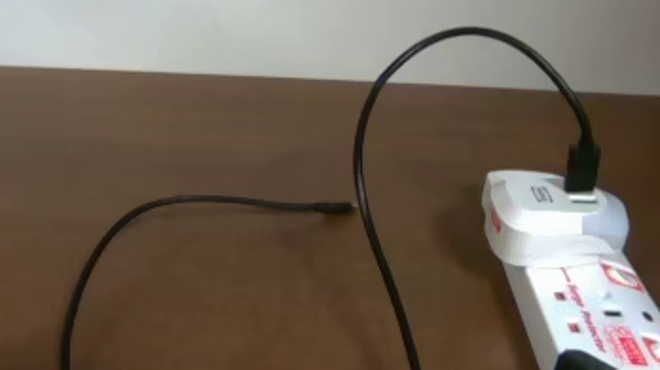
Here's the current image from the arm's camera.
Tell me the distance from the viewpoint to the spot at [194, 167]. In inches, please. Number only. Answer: 18.2
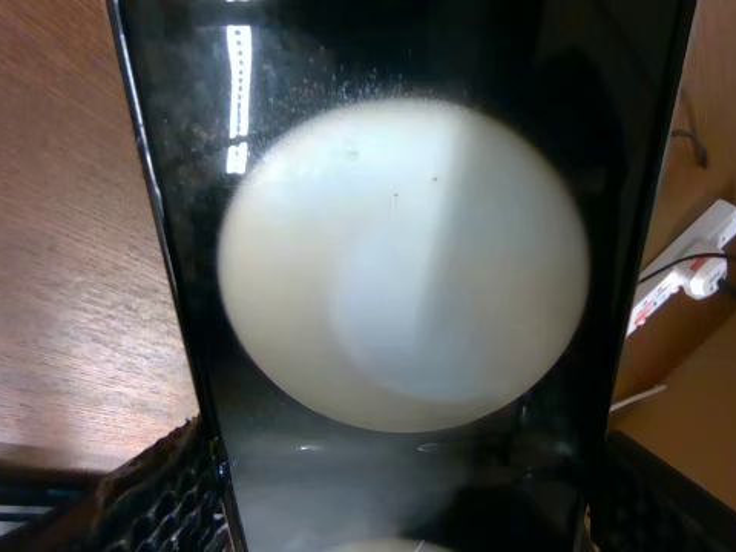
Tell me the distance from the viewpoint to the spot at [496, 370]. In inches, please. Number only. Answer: 3.2
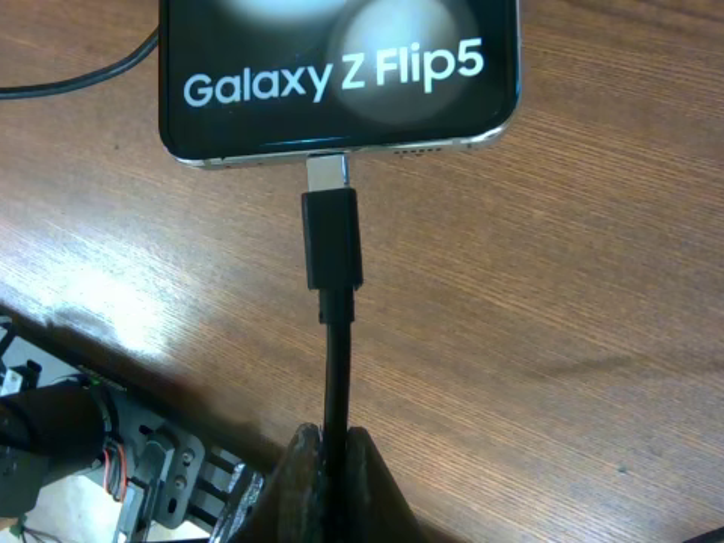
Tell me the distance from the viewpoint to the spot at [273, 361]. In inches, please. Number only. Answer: 13.1
